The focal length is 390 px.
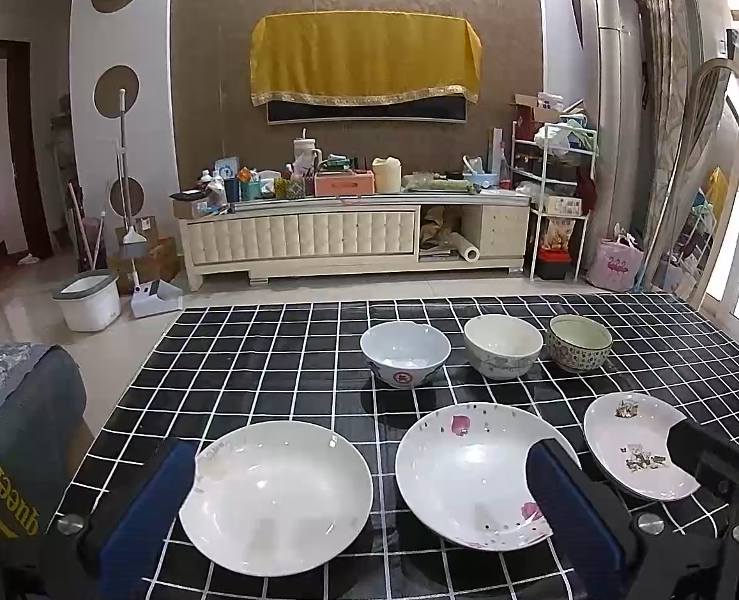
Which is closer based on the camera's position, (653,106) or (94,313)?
(94,313)

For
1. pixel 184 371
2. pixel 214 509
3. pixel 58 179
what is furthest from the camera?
pixel 58 179

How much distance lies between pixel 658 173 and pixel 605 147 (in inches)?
14.61

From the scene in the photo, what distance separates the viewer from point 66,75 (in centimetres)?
212.9

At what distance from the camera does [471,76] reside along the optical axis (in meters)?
1.786

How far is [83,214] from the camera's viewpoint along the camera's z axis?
1.846 metres

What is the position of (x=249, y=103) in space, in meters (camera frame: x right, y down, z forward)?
(-0.623, -1.049, 1.819)

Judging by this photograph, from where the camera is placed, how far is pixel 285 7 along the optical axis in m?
1.607

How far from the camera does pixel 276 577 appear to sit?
0.257 metres

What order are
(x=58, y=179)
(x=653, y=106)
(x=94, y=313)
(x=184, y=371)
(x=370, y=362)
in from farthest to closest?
(x=58, y=179) > (x=653, y=106) > (x=94, y=313) > (x=184, y=371) > (x=370, y=362)

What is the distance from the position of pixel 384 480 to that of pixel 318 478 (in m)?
0.066

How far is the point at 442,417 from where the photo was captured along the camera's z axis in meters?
0.404

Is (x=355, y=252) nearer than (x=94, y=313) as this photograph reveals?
No

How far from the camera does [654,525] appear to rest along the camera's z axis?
0.060 metres

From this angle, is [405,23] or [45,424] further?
[405,23]

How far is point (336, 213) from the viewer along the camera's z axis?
5.778ft

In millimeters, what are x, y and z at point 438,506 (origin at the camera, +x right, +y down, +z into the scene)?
(64, 188, 318)

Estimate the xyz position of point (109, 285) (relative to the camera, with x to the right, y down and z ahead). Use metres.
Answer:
(-1.159, -0.081, 1.473)

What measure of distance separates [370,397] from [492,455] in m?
0.170

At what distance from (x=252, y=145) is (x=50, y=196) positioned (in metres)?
2.267

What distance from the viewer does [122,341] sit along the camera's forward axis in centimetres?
139.7

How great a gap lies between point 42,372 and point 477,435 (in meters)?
0.742

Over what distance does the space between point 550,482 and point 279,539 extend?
0.281 m
